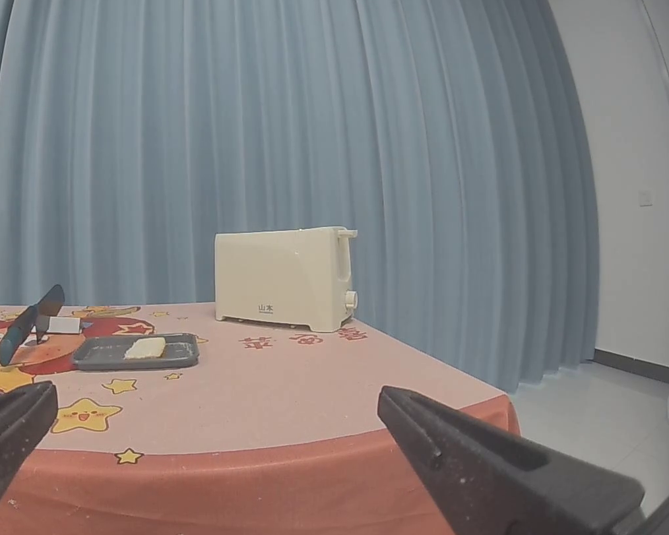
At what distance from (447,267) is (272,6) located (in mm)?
1385

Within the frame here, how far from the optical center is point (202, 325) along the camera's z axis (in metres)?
0.56

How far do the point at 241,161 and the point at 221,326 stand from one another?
833 mm

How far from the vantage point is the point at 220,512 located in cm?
20.3

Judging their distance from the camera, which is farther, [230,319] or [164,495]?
[230,319]

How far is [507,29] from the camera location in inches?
66.53

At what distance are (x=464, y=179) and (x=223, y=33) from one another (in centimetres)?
124.9

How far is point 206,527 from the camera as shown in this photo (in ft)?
0.65

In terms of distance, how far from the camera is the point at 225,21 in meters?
1.15

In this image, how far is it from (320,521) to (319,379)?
154 millimetres

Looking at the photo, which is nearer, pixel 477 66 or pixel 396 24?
pixel 396 24

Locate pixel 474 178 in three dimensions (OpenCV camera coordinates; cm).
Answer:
(67.9, -40.0, 163.7)

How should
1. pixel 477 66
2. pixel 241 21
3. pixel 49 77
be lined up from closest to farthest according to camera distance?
1. pixel 49 77
2. pixel 241 21
3. pixel 477 66

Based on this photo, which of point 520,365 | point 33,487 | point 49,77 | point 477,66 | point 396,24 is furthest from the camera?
point 520,365

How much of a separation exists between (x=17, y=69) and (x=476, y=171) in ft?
6.85

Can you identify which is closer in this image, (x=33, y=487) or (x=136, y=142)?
(x=33, y=487)

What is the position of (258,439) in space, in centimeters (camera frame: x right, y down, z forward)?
(-5.1, 13.2, 24.9)

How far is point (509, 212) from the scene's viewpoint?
173.4 cm

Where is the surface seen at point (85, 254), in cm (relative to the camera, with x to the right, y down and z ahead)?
(-88.8, -2.5, 103.0)

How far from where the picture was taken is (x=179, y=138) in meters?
1.13

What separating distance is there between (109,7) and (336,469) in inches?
65.52

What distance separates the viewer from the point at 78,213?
101.0cm

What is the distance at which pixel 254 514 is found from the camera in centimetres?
21.2
